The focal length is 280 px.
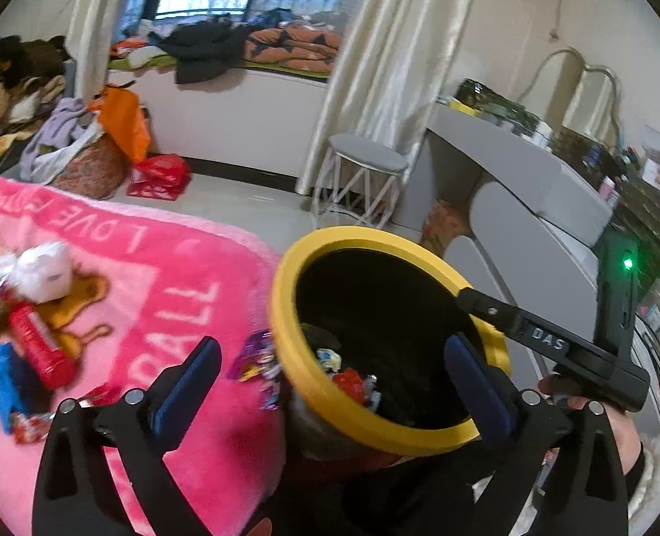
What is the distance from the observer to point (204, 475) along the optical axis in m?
0.132

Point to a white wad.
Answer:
(44, 272)

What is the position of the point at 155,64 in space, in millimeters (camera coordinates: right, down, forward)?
(-970, -1133, 972)

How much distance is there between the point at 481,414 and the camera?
7.1 cm

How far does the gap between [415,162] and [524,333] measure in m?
1.351

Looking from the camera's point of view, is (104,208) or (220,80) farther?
(220,80)

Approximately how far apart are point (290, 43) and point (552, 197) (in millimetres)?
1277

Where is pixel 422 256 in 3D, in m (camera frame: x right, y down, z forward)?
(0.125, -0.015, 0.358)

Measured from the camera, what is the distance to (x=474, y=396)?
0.079 m

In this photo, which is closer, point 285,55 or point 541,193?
point 541,193

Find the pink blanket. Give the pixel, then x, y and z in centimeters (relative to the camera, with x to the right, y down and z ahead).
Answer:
(160, 303), at (-16.0, 3.4, 22.3)

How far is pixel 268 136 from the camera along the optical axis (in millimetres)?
1317

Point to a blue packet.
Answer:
[8,383]

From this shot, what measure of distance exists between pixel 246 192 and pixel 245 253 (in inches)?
48.84

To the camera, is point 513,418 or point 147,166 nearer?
point 513,418

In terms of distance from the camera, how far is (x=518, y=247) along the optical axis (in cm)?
53.9

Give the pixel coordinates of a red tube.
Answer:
[37,345]

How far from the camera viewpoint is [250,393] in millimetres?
199

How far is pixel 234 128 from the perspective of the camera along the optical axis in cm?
128.0

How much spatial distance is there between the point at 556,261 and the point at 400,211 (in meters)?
1.143

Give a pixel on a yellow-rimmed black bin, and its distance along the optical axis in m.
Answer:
(285, 289), 0.227 m

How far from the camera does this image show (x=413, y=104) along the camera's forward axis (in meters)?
1.095

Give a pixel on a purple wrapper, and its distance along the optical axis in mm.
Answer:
(253, 356), 189 mm
